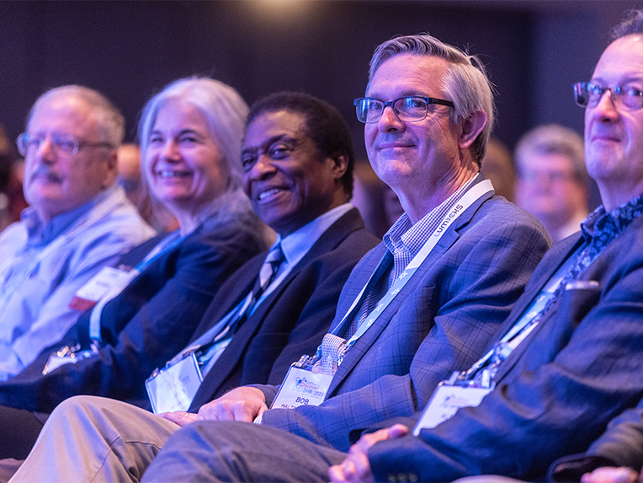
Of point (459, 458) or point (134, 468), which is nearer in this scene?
point (459, 458)

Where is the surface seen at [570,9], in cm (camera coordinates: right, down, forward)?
(213, -198, 1282)

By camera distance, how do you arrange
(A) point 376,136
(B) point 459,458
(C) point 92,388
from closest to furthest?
1. (B) point 459,458
2. (A) point 376,136
3. (C) point 92,388

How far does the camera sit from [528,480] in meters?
2.78

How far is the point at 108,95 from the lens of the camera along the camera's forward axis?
12.6 metres

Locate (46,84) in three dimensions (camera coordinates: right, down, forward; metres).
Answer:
(-2.30, -1.31, 12.51)

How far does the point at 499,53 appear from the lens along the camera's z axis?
44.1ft

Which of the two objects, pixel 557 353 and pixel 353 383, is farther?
pixel 353 383

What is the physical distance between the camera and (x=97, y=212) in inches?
296

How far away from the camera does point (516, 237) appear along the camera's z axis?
3.70 m

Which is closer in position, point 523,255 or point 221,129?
point 523,255

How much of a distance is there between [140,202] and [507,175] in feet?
7.43

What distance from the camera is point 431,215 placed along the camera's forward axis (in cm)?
418

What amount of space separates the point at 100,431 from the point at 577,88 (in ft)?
4.58

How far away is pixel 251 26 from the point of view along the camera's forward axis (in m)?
13.2

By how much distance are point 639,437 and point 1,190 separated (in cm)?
717

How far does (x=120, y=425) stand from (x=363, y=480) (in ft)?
3.20

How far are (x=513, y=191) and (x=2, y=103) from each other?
5.51 meters

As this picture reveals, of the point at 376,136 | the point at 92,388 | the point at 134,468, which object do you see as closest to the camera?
the point at 134,468

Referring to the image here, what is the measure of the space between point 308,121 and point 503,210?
1.67 m

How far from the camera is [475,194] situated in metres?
4.13

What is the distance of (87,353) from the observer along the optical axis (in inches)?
238

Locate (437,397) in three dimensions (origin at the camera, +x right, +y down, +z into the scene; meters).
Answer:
(0.25, 0.33, 3.18)
